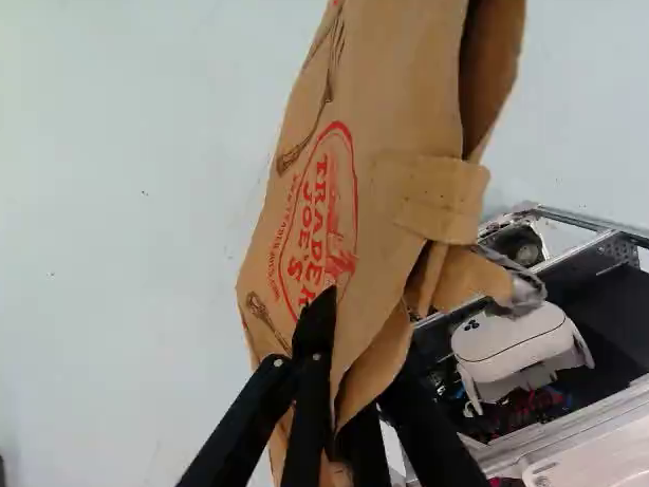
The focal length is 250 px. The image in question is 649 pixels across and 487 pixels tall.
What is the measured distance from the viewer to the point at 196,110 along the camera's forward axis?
26.89 inches

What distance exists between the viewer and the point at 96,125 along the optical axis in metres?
0.708

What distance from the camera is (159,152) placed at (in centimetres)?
72.0

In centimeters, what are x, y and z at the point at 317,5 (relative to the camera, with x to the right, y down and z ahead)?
(-1.6, -54.8, 59.8)

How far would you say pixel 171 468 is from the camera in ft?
3.765

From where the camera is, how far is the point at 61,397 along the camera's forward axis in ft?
3.401

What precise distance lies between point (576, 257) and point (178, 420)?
56.25 inches

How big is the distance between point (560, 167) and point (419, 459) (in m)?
0.883

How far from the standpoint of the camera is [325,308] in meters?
0.143

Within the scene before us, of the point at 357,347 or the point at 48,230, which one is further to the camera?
the point at 48,230

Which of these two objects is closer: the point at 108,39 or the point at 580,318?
the point at 580,318

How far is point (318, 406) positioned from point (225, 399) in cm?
111.8

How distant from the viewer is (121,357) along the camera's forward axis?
0.949m

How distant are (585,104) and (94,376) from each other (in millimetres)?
1849

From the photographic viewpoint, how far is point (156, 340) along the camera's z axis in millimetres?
915

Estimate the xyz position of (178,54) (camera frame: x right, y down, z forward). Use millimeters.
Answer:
(-359, -465, 647)

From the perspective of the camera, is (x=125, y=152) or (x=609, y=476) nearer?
(x=609, y=476)

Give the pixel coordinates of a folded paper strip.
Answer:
[441,193]
